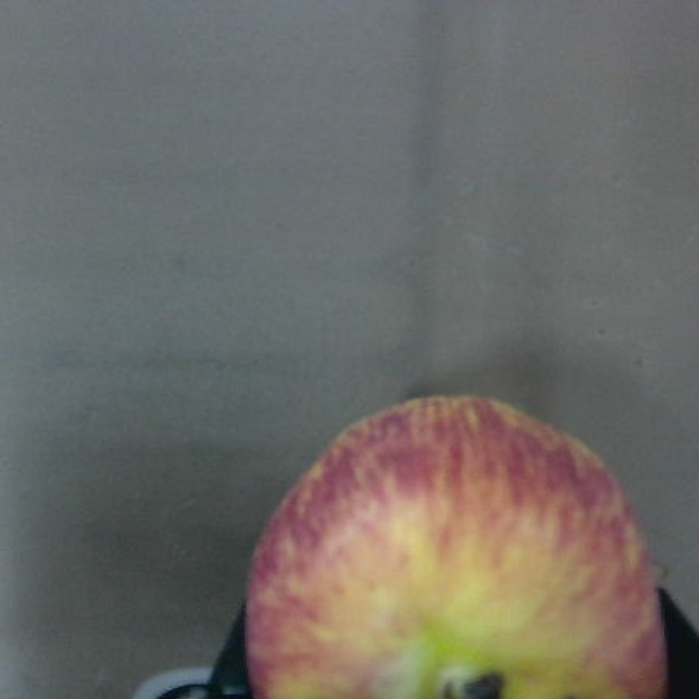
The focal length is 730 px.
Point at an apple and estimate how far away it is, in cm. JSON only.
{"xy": [453, 604], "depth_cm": 9.1}
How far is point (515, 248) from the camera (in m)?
0.147
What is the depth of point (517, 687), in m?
0.092
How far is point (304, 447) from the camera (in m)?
0.152
